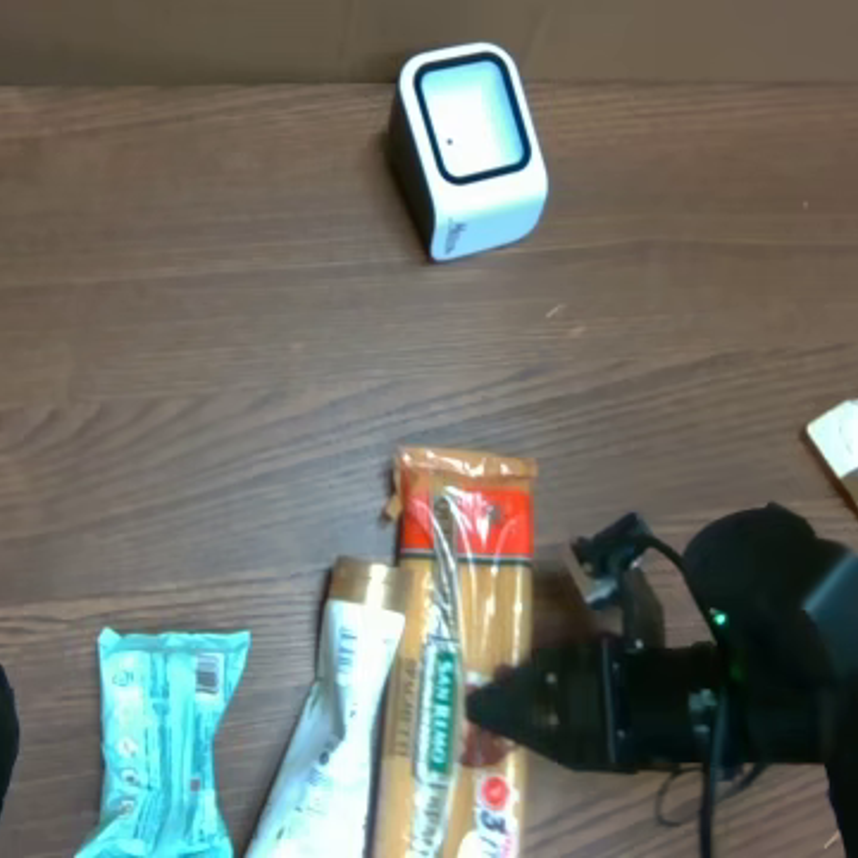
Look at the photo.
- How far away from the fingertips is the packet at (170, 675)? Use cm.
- 38.4 cm
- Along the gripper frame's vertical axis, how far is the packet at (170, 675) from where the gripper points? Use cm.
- down: 24.6 cm
